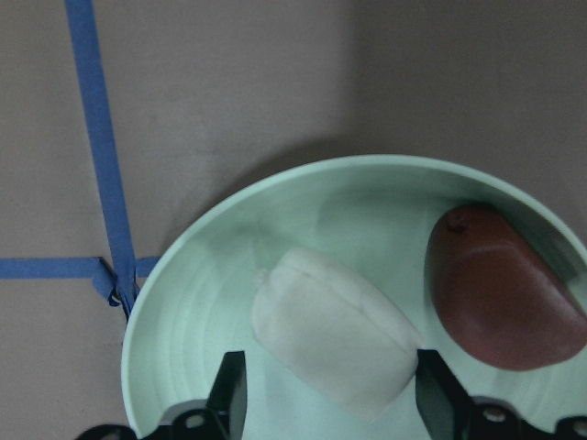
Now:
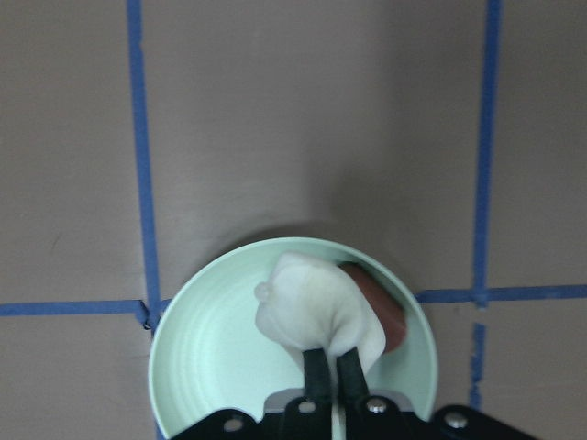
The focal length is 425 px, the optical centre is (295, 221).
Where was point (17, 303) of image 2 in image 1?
out of view
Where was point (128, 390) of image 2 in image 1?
[97, 390]
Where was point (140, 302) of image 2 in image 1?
[100, 260]
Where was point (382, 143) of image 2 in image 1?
out of view
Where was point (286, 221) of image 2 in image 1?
[357, 119]
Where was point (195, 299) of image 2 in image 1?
[195, 260]
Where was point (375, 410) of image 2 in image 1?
on the gripper
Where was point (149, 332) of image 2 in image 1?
[119, 309]
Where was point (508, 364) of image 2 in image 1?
out of view
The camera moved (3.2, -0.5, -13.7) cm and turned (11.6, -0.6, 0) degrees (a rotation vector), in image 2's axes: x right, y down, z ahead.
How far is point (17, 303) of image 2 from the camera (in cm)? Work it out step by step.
Match in image 1: out of view, so can't triangulate
Depth by eye ≈ 32.0 cm
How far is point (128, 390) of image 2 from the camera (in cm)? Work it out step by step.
Match in image 1: (97, 390)
Lens distortion: small
Without the rotation = (97, 390) rotated by (-11.6, 0.6, 0) degrees = (81, 499)
Parallax in y = 499 − 390 = 109 px
Pixels from centre = 499 − 221 = 278 px
Depth = (focal length × move down − pixels from centre × move ahead) ÷ parallax = (425 × (-0.5) − 278 × (-13.7)) ÷ 109 = (-212.5 − (-3808.6)) ÷ 109 = 3596.1 ÷ 109 = 33.0 cm
